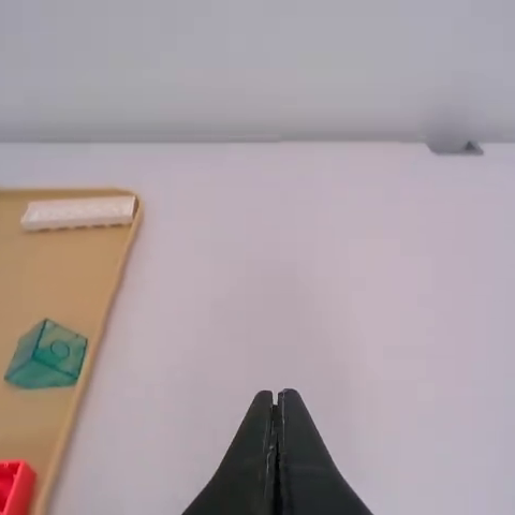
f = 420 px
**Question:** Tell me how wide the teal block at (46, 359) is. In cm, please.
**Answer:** 4 centimeters

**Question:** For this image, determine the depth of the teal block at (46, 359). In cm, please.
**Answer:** 26 centimeters

